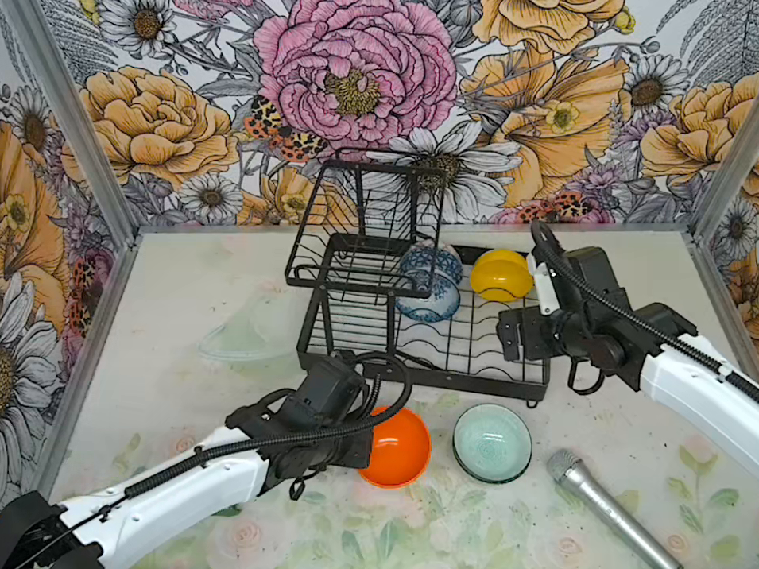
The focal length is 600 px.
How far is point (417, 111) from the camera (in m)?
1.073
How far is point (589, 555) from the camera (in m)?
0.839
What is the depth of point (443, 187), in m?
1.212
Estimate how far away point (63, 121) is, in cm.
103.3
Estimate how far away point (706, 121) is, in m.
1.095
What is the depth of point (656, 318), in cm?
59.5
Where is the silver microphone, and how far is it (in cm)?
(566, 464), 87.9 cm
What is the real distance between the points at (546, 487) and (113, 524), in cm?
63.8
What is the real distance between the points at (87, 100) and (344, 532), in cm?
83.6
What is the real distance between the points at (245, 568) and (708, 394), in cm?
63.6
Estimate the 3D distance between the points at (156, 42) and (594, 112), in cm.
75.1
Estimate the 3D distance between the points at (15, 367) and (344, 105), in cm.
67.2
